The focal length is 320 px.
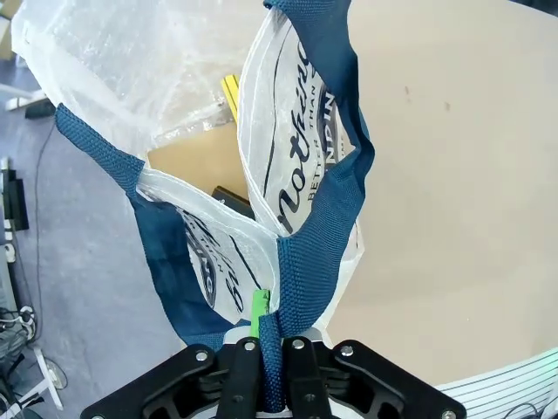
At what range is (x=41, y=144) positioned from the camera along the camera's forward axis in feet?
4.01

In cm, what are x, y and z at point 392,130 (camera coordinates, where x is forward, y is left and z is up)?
(35.5, -13.8, 10.1)

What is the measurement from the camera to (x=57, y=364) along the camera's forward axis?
135.0 centimetres

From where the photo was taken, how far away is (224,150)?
0.37m

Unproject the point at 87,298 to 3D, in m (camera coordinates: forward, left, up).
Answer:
(1.282, 0.915, -0.406)

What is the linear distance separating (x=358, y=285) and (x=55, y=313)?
1639 millimetres

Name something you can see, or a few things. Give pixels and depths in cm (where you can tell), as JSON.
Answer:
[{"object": "navy strap handle", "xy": [306, 262]}, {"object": "flat brown packet", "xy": [197, 163], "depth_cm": 37.0}]

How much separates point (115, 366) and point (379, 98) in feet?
5.32

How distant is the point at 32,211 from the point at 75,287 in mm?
455

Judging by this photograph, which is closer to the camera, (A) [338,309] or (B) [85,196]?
(A) [338,309]

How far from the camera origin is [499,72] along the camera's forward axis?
331 mm

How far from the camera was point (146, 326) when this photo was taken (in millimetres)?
1275

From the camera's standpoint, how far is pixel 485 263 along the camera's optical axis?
1.211 feet

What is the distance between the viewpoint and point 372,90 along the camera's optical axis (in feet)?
1.15

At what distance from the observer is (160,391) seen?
0.08m

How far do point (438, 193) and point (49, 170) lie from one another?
62.31 inches

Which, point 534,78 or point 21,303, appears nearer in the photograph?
point 534,78
